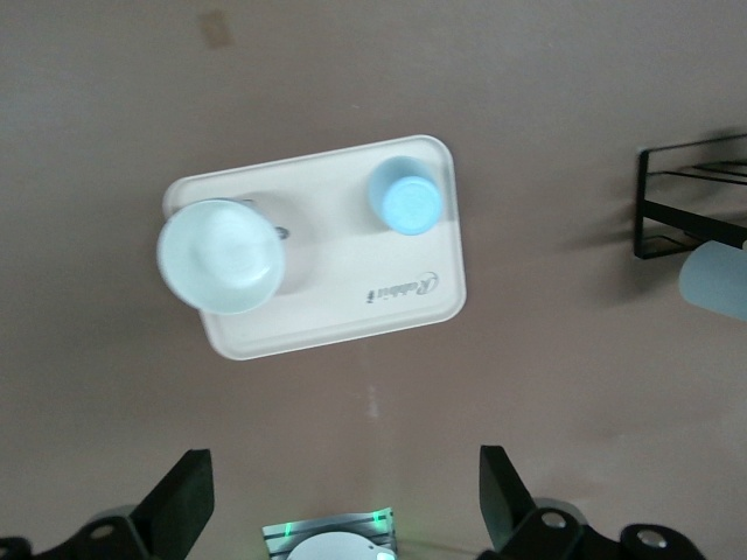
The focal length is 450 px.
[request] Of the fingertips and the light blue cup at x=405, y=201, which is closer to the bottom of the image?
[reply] The fingertips
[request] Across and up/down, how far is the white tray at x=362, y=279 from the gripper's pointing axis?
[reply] 8mm left / 37mm up
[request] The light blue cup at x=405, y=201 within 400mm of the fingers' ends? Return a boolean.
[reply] True
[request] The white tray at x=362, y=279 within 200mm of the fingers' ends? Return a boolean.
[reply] False
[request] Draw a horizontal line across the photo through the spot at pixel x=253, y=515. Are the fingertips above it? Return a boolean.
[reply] True
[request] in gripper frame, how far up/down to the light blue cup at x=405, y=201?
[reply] 117mm up
